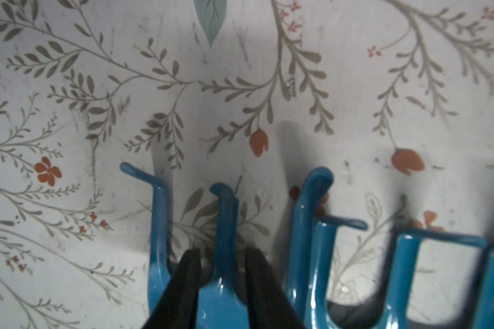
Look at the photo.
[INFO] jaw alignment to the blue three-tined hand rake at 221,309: 0.1 centimeters right, then 2.6 centimeters down.
